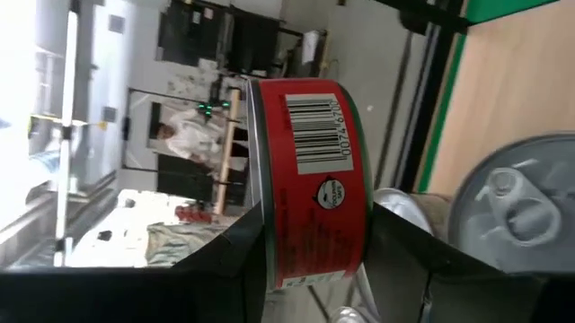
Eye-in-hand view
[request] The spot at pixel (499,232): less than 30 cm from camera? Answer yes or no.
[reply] yes
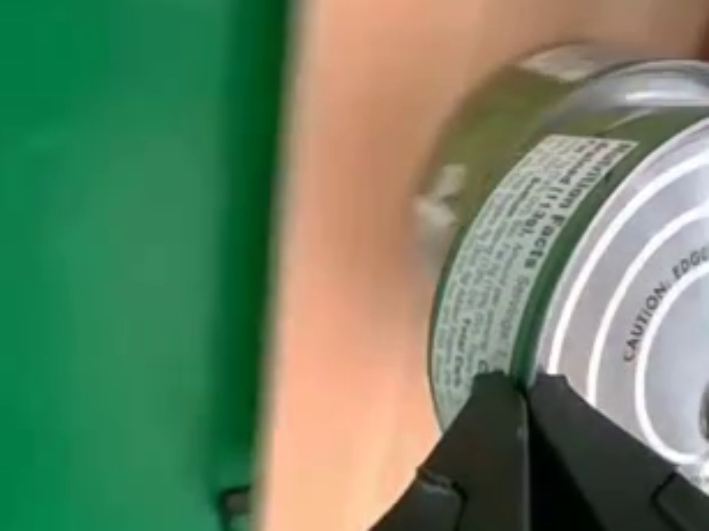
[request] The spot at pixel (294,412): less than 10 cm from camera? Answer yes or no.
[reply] no
